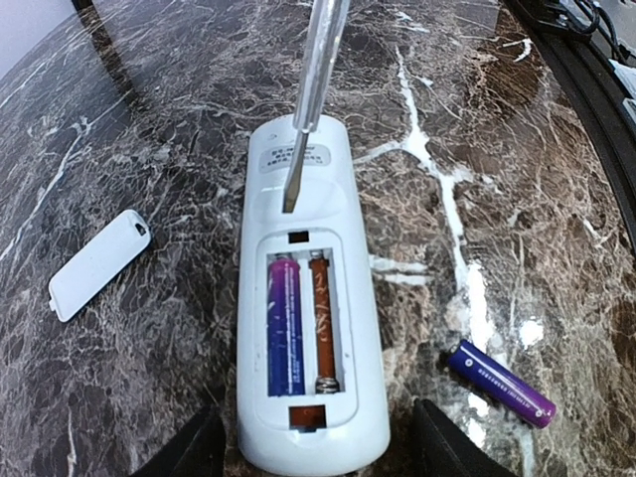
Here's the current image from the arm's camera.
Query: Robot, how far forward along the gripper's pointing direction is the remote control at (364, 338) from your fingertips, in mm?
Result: 13 millimeters.
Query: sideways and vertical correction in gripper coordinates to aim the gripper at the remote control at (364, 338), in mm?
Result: Right by 13 millimeters and up by 22 millimeters.
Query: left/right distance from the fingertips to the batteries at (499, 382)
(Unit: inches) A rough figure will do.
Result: Right by 2 inches.
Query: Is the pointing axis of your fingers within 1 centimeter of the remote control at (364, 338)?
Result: No.
